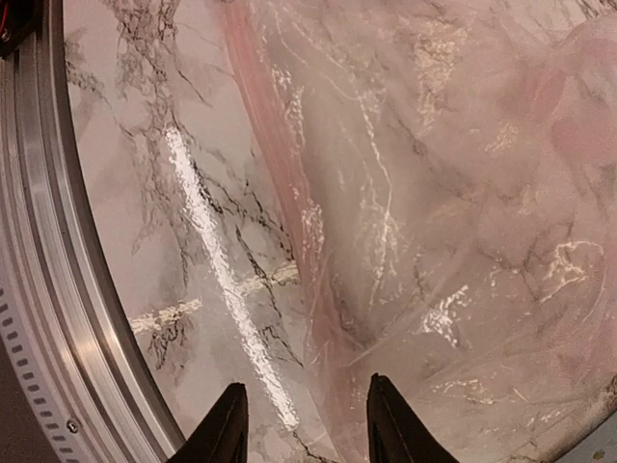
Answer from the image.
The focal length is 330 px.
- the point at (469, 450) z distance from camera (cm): 14.5
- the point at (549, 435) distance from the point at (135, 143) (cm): 30.4
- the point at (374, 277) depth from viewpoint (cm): 15.1
